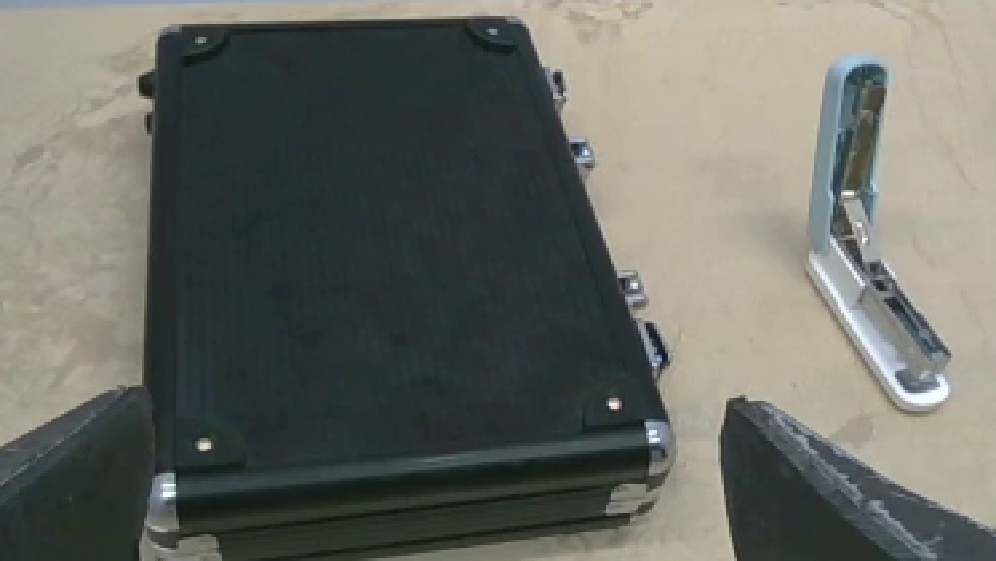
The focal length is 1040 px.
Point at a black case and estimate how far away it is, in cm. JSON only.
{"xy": [404, 359], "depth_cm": 41.9}
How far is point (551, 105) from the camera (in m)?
0.543
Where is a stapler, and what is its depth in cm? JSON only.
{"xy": [855, 279], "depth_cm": 52.7}
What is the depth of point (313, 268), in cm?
44.8
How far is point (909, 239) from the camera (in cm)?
58.7
